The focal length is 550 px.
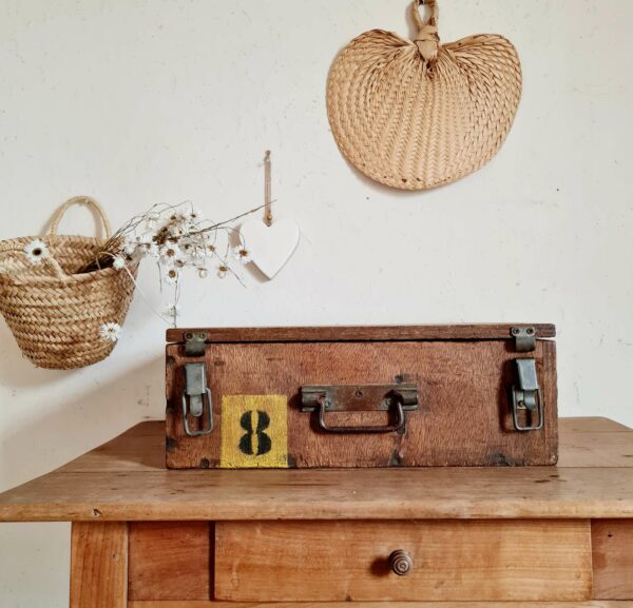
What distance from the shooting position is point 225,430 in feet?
3.10

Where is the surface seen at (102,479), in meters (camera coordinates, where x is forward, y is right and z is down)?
(0.88, -0.34, 0.28)

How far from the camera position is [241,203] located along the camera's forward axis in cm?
144

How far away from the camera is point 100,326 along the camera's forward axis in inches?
47.8

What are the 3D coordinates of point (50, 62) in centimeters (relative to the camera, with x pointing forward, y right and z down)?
(146, -71, -64)

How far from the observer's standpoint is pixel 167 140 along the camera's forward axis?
1.45 meters

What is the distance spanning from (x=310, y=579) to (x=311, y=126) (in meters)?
1.08

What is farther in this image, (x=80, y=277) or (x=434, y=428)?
(x=80, y=277)

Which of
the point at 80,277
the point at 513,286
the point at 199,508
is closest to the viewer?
the point at 199,508

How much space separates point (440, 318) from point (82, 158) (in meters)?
1.03

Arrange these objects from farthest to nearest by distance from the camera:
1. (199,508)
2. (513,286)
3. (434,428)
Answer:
(513,286) → (434,428) → (199,508)

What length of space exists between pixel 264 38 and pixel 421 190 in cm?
57

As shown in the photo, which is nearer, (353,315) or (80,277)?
(80,277)

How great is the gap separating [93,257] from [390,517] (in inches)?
37.2

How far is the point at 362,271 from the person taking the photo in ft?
4.72

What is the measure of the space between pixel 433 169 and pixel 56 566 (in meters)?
1.43

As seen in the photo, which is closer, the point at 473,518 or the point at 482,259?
the point at 473,518

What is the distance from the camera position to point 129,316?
1.44 metres

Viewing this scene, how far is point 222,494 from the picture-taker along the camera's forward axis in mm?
792

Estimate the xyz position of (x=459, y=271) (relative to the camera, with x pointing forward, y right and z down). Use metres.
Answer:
(1.43, 0.37, -0.09)

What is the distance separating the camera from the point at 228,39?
145 cm

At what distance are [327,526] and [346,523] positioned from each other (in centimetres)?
3

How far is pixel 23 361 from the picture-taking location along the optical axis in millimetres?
1450
